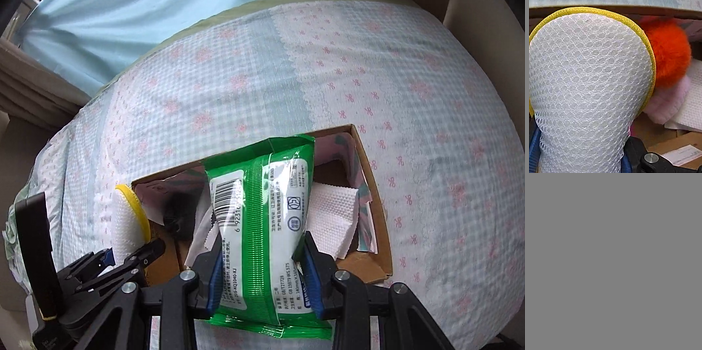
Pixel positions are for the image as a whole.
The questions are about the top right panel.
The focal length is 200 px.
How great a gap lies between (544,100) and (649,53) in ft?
0.175

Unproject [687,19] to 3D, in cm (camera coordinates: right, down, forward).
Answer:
(8.3, -7.2, 20.0)

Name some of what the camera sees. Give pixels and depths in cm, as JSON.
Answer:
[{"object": "orange pompom", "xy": [670, 54], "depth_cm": 18.6}]

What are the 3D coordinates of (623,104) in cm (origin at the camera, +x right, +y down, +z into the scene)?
(0.4, 0.8, 8.6)

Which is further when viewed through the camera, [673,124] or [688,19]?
[673,124]

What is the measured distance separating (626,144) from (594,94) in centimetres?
3.2

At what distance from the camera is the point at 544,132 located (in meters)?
0.087

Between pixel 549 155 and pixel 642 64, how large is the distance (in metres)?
0.061

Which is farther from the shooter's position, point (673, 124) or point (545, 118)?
point (673, 124)

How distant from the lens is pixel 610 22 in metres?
0.081

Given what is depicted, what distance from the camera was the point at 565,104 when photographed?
0.266 ft

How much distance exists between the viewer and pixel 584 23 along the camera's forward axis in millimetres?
80

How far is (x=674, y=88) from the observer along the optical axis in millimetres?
234

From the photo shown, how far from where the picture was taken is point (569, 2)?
0.253 m

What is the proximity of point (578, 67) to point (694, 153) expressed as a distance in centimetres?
19.3

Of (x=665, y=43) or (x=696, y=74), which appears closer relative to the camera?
(x=665, y=43)

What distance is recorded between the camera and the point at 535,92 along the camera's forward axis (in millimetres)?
89

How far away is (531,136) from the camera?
8.6 centimetres
